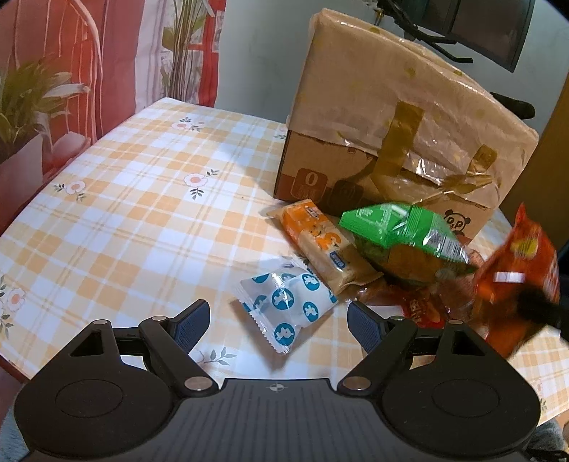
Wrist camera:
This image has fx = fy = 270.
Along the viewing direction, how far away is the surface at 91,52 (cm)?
28.2 cm

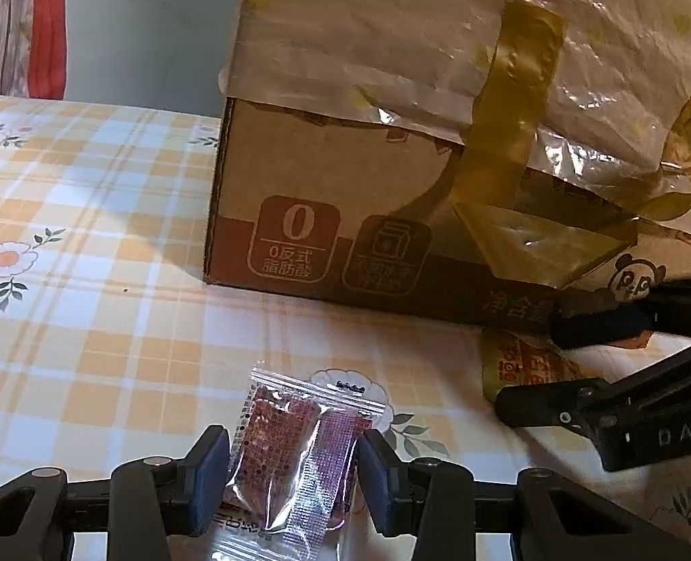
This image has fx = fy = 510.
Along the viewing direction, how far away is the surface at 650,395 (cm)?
16.1 cm

